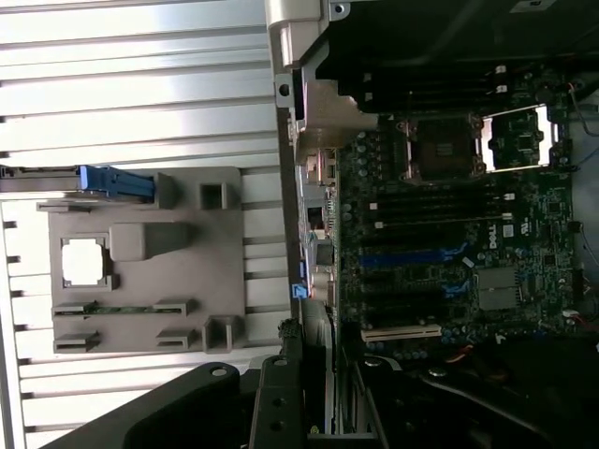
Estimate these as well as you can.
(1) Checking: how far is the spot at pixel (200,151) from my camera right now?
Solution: 41.9 centimetres
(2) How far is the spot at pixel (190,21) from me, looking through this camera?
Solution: 41.3 centimetres
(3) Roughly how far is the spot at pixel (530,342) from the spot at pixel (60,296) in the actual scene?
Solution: 52.2 centimetres
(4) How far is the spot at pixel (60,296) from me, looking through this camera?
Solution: 41.1 centimetres
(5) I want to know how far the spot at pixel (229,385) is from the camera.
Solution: 9.7 centimetres
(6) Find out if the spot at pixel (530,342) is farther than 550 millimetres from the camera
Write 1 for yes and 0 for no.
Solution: 0
